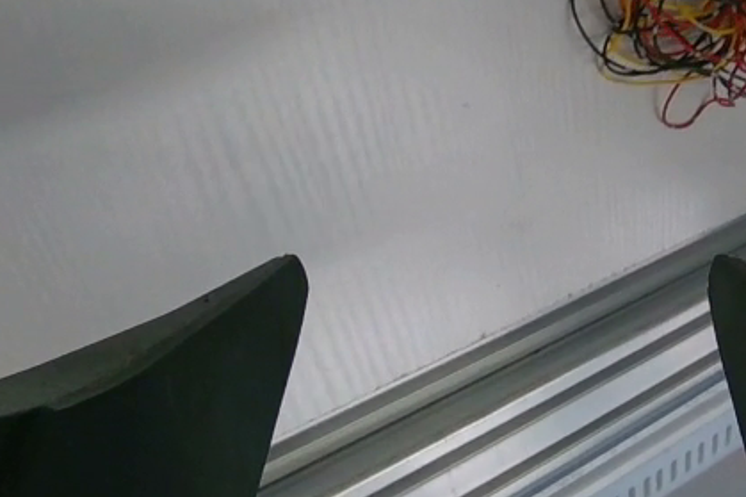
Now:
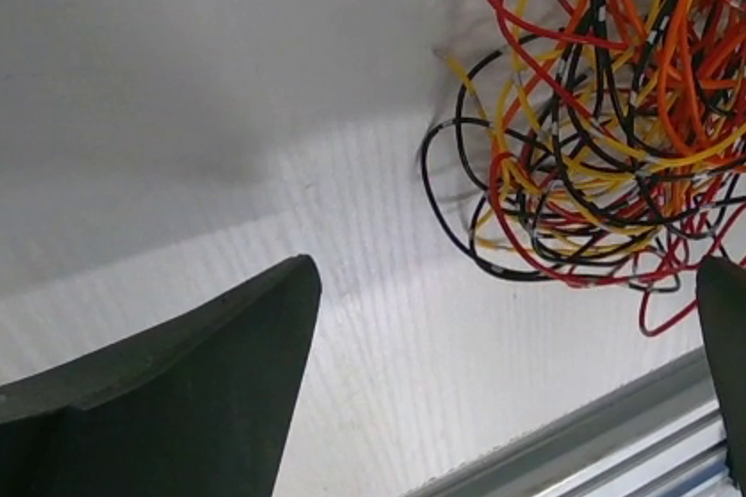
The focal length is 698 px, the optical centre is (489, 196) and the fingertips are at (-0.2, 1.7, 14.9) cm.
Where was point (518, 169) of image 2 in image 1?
out of view
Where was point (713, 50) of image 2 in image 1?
out of view
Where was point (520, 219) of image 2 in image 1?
[641, 33]
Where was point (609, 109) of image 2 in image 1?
out of view
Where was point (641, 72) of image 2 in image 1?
out of view
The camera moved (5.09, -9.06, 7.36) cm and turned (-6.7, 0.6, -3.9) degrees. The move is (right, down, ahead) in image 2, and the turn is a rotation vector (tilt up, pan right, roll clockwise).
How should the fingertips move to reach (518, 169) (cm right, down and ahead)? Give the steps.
In image 1: out of view, so can't triangulate
Estimated depth ~ 17.5 cm
Right of the camera = (x - centre x) * depth / focal length = (518 - 489) * 17.5 / 698 = 0.7 cm
Down from the camera = (y - centre y) * depth / focal length = (169 - 196) * 17.5 / 698 = -0.7 cm
From the fingertips = (right, down, depth) - fingertips = (0.7, -0.7, 17.5) - (-0.2, 1.7, 14.9) = (0.9, -2.4, 2.6) cm
Between the fingers? no
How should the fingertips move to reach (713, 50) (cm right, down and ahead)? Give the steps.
In image 1: out of view, so can't triangulate
Estimated depth ~ 16.8 cm
Right of the camera = (x - centre x) * depth / focal length = (713 - 489) * 16.8 / 698 = 5.4 cm
Down from the camera = (y - centre y) * depth / focal length = (50 - 196) * 16.8 / 698 = -3.5 cm
From the fingertips = (right, down, depth) - fingertips = (5.4, -3.5, 16.8) - (-0.2, 1.7, 14.9) = (5.6, -5.2, 1.9) cm
Between the fingers? no
